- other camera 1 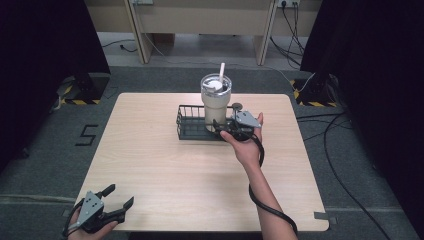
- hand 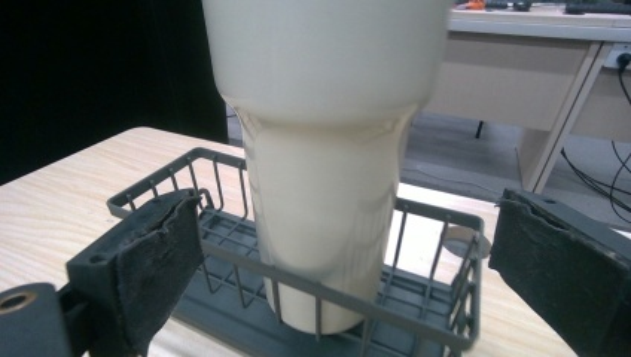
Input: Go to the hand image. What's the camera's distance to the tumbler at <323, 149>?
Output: Looks like 4.8 in.
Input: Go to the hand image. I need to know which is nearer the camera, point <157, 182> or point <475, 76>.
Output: That's point <157, 182>.
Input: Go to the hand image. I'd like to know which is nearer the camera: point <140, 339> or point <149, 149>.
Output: Closer: point <140, 339>
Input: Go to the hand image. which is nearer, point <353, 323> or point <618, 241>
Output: Point <618, 241>, it seems.
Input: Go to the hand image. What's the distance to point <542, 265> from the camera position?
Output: It's 3.0 in away.
